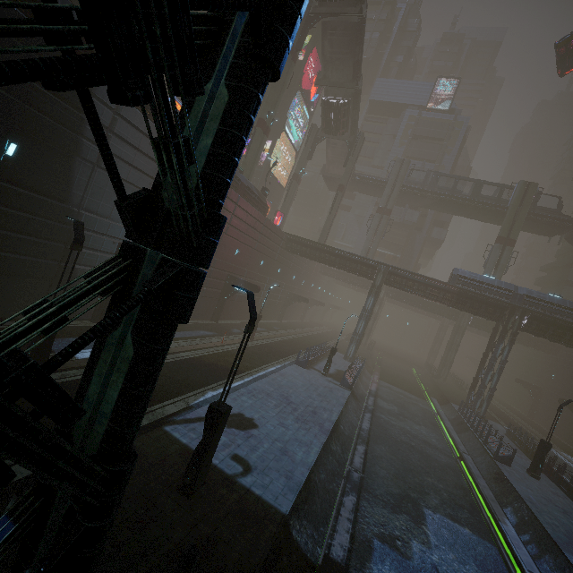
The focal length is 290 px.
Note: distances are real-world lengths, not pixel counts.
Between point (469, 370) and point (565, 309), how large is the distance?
2389 inches

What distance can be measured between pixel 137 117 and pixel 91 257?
309 inches

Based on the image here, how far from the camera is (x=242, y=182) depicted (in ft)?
85.1

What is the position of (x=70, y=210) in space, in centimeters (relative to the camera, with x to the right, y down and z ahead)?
(-1047, -366, 1388)

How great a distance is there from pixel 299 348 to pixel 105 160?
1150 inches

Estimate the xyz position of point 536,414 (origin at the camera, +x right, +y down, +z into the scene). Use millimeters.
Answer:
(37449, 19093, 42875)

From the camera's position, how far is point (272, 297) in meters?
40.2

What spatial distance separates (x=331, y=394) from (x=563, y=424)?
1488 inches

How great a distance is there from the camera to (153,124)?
1611 cm

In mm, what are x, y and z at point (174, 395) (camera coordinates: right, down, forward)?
(-4810, 4657, 12266)

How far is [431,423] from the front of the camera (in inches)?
1016

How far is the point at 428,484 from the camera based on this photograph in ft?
49.5

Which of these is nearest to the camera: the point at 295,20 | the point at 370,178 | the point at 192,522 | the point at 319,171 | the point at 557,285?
the point at 295,20

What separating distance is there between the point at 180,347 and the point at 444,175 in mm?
45334

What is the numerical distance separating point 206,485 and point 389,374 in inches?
1512

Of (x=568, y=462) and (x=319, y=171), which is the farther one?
(x=319, y=171)

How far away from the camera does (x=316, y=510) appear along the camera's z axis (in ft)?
32.7

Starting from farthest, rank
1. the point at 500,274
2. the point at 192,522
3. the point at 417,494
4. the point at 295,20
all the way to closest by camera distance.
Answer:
the point at 500,274
the point at 417,494
the point at 192,522
the point at 295,20

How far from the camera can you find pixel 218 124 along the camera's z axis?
124 inches

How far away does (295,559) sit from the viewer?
25.8 feet

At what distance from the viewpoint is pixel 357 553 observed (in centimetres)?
920

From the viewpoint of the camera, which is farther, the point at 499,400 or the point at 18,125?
the point at 499,400

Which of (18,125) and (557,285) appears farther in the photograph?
(557,285)
